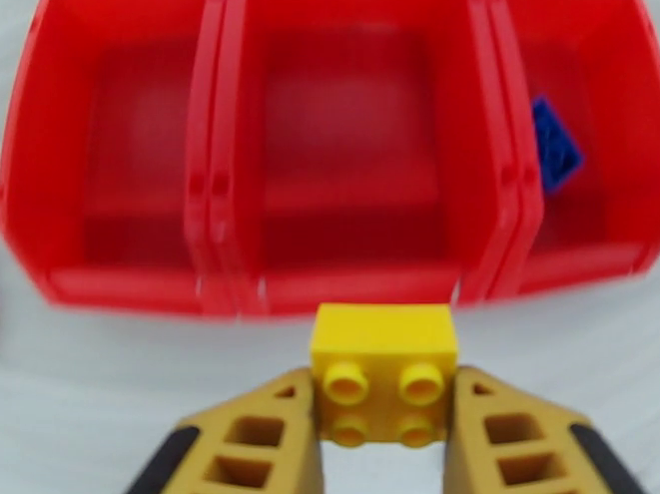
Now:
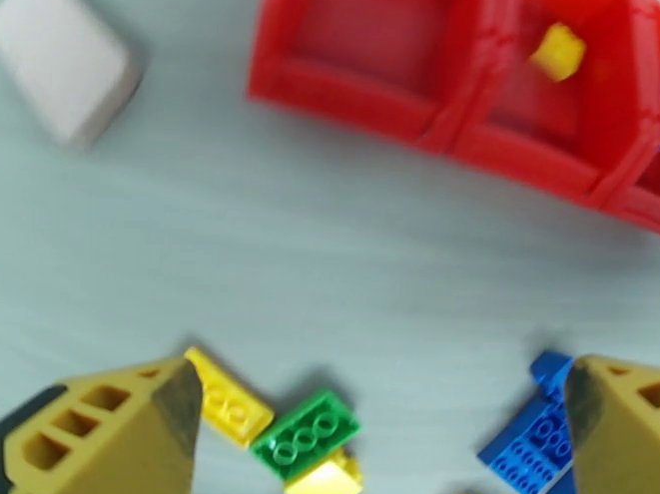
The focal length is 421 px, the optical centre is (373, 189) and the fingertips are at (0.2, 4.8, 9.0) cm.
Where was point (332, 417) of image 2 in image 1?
out of view
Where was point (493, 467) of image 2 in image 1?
out of view
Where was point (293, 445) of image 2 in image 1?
out of view
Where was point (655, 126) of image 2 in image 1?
[522, 189]
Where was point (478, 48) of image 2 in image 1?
[186, 216]
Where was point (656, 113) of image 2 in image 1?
[519, 169]
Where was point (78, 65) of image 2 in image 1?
out of view
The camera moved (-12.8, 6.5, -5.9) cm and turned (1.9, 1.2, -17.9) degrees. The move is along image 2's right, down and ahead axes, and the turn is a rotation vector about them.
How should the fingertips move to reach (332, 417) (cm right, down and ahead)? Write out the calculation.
Match in image 1: out of view, so can't triangulate
Depth ≈ 21.4 cm
Right of the camera ≈ -2.4 cm
Down from the camera ≈ 13.2 cm
Offset = (right, down, depth) - fingertips = (-2.4, 13.2, 21.4) - (0.2, 4.8, 9.0) = (-2.6, 8.4, 12.4) cm
Between the fingers? no
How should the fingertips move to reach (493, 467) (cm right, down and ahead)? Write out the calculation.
Match in image 1: out of view, so can't triangulate
Depth ≈ 22.9 cm
Right of the camera ≈ 8.3 cm
Down from the camera ≈ 19.3 cm
Offset = (right, down, depth) - fingertips = (8.3, 19.3, 22.9) - (0.2, 4.8, 9.0) = (8.1, 14.5, 13.9) cm
Between the fingers? no
